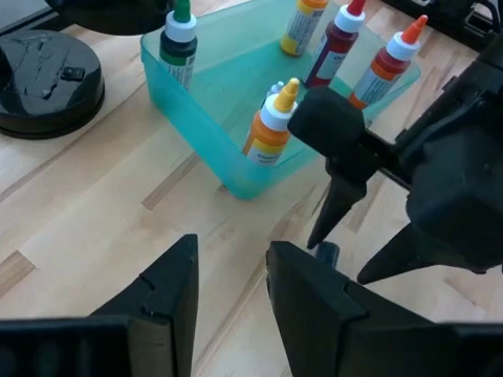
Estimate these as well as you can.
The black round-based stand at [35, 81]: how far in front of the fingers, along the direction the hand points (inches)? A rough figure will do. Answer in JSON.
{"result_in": 9}
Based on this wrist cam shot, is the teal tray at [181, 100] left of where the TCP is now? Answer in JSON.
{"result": true}
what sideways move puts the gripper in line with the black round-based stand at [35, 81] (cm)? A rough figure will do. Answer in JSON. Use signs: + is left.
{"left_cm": 17}
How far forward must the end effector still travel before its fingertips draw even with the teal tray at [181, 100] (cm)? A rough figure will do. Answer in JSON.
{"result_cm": 22}
